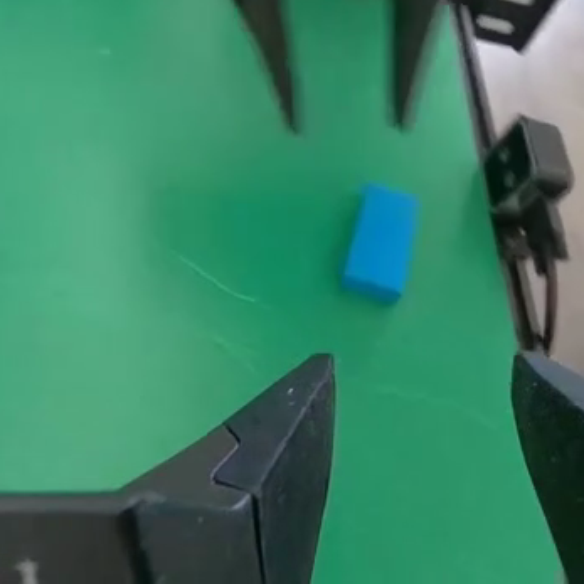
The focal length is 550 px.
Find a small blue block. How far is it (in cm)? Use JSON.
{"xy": [381, 248], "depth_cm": 27.0}
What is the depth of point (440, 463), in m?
0.244
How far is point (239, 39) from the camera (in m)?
0.331
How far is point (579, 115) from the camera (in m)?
1.702
